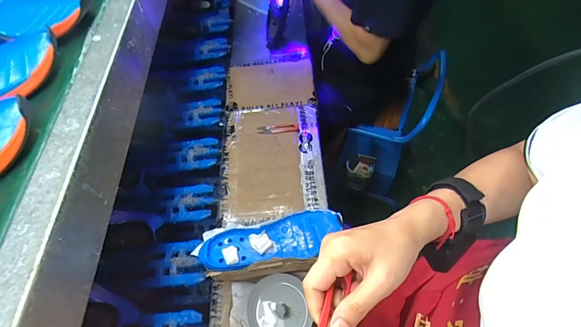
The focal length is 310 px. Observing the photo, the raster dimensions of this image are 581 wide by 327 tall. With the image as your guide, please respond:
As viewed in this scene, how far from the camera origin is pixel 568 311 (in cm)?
25.1

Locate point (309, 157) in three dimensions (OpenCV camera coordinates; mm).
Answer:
(45, -14, 738)

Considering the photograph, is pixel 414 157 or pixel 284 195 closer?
pixel 284 195

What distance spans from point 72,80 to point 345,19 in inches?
23.29

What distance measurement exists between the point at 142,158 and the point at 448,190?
2.340 ft

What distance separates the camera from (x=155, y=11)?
55.0 cm

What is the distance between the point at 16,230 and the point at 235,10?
1073 millimetres

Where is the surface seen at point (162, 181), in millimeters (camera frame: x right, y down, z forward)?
(-402, 57, 982)

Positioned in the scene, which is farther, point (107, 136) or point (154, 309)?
point (154, 309)

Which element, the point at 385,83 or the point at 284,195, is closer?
the point at 284,195

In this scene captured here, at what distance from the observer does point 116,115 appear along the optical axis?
38.7cm

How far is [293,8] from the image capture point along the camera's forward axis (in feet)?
3.101

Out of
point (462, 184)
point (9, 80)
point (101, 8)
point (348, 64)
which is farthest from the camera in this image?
point (348, 64)

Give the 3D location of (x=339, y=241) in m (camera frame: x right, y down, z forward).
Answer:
(0.042, 0.066, 0.265)

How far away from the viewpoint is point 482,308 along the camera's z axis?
0.270 metres

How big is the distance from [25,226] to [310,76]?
73.2cm

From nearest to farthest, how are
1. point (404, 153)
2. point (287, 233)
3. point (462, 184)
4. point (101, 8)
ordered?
point (462, 184), point (101, 8), point (287, 233), point (404, 153)

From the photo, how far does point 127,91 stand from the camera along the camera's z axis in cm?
41.8

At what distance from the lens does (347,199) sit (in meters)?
1.337

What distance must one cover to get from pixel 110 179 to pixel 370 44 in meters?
0.621

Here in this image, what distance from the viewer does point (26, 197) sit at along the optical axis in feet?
0.948

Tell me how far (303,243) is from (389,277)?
32.9 cm

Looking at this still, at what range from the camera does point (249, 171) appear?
72.6 centimetres
